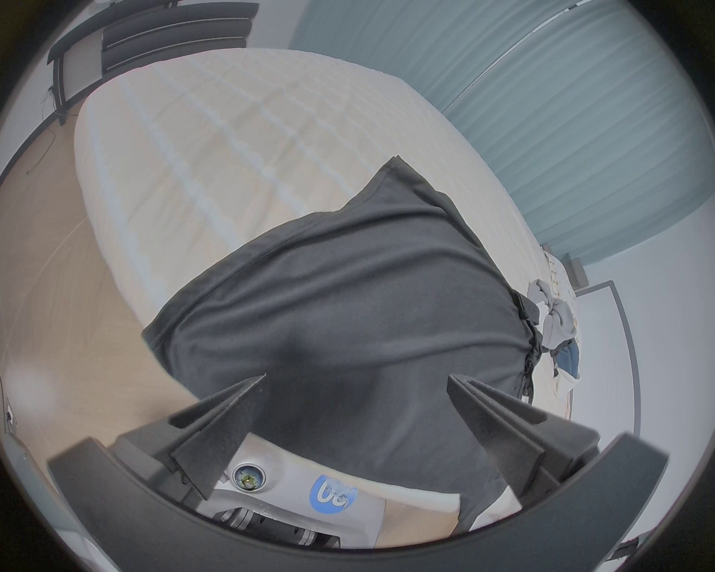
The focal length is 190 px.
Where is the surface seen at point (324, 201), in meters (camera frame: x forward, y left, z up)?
(0.207, 0.038, 0.096)

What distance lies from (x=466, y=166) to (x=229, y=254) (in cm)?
76.9

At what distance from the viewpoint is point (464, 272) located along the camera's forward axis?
29.3 cm

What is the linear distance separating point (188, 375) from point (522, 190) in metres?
1.843

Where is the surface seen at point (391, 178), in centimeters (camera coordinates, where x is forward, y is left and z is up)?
(27.0, -5.2, 16.4)

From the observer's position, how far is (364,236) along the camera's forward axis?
0.686 feet

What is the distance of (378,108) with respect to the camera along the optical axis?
1.262 ft

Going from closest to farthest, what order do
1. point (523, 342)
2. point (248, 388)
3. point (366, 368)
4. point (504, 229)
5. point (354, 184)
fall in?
point (248, 388)
point (366, 368)
point (354, 184)
point (523, 342)
point (504, 229)

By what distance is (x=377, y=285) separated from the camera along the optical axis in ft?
0.649

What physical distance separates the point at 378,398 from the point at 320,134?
349 mm

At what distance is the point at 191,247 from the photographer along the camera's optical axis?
12.7 cm

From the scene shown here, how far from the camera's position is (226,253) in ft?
0.463

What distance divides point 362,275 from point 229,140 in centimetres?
22.6

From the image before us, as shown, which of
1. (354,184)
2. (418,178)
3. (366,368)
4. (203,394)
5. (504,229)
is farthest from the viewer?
(504,229)

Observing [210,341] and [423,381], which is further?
[423,381]

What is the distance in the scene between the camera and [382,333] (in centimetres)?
18.4

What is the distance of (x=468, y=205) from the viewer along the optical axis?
1.386 ft

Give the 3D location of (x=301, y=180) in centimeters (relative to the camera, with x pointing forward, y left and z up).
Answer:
(20.2, 6.4, 12.2)

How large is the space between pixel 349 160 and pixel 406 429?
0.344 m

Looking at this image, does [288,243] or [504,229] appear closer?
[288,243]

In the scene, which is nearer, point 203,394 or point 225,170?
point 203,394

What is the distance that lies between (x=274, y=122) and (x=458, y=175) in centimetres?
49.4

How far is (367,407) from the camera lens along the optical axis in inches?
6.05
